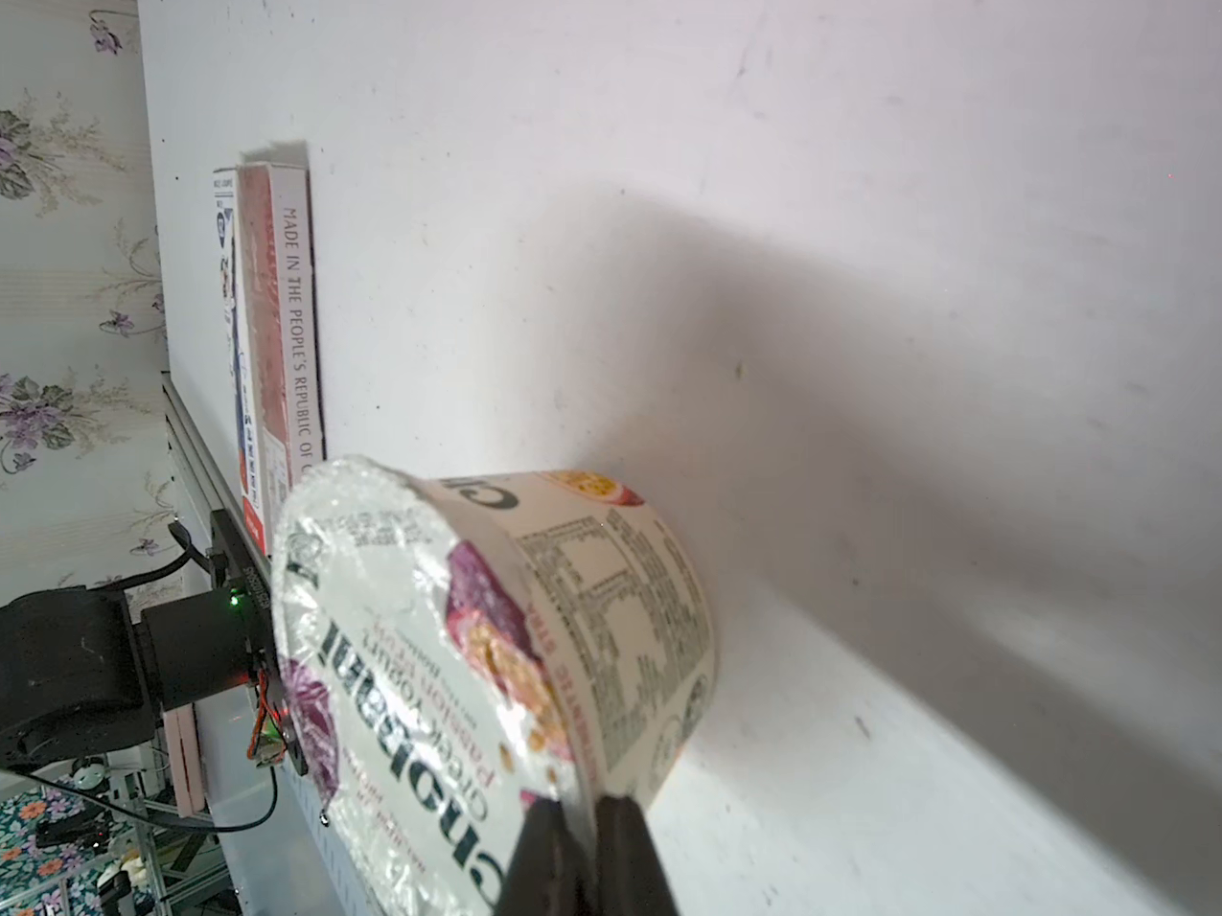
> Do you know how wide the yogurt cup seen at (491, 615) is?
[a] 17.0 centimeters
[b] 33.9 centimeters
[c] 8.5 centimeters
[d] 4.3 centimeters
c
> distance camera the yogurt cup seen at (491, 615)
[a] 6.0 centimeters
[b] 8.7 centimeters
b
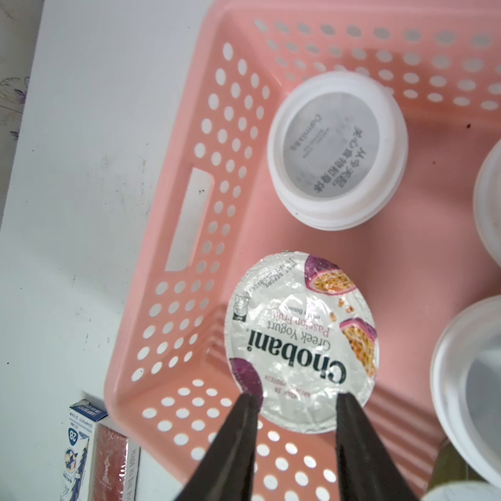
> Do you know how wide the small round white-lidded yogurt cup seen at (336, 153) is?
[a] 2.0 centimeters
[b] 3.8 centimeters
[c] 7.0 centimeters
c
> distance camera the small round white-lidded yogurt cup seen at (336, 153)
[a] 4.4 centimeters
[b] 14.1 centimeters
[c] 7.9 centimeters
b
